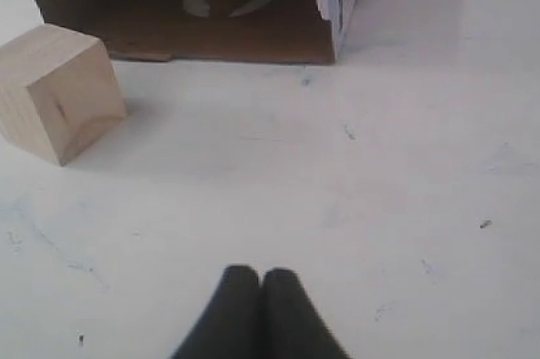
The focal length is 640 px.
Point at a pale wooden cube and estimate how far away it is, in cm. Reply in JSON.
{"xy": [49, 88], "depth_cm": 38.7}
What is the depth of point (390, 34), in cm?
48.8
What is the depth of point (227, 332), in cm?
9.1
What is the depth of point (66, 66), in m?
0.39
